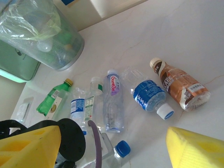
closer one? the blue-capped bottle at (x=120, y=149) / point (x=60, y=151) Point (x=60, y=151)
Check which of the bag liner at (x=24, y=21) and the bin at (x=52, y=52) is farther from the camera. The bin
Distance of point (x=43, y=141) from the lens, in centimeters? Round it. 7 cm
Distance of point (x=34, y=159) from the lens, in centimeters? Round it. 6 cm
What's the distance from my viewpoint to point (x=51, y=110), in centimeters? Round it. 46 cm
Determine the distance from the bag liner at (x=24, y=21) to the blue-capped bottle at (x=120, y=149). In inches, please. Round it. 18 in
